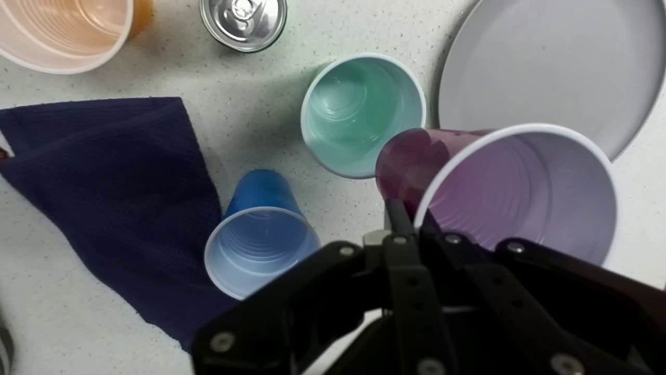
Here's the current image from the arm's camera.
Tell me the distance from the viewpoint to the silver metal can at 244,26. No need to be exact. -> Approx. 25 centimetres.
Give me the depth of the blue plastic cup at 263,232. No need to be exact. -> Approx. 35 centimetres.
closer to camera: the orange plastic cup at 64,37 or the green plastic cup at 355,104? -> The orange plastic cup.
